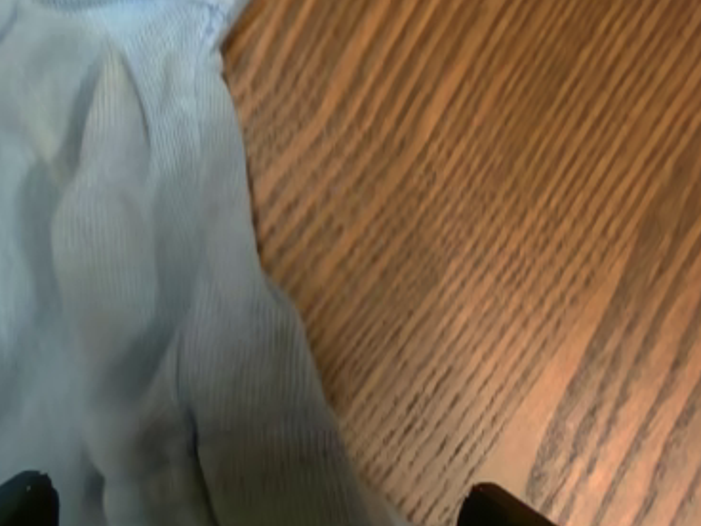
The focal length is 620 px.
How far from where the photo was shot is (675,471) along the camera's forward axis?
0.471 feet

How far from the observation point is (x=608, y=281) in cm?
14.1

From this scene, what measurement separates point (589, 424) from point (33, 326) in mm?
116

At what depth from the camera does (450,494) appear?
13.3 cm

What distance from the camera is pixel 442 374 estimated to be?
133 mm

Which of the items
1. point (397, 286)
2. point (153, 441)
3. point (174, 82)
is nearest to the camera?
point (153, 441)

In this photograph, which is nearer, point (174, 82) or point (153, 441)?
point (153, 441)

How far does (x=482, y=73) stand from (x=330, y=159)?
1.46 inches

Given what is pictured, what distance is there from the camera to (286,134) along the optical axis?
12.8 cm

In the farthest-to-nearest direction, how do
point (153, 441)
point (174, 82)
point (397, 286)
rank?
point (397, 286) → point (174, 82) → point (153, 441)

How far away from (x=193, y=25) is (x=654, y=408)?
124mm

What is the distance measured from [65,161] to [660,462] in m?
0.14

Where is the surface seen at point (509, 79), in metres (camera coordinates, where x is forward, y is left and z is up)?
(0.137, -0.033, 0.039)

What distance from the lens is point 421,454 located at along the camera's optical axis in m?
0.13

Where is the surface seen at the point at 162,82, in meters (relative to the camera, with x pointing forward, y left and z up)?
(0.107, 0.033, 0.032)

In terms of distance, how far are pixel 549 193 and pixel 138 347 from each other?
0.09 meters

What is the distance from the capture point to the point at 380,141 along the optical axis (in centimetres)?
13.2

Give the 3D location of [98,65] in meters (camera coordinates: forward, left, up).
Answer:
(0.102, 0.043, 0.034)

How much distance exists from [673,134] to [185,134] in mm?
105

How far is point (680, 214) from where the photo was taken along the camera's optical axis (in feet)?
0.47

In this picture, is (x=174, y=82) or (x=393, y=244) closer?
(x=174, y=82)

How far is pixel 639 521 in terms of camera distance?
0.465 feet

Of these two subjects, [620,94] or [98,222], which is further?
[620,94]
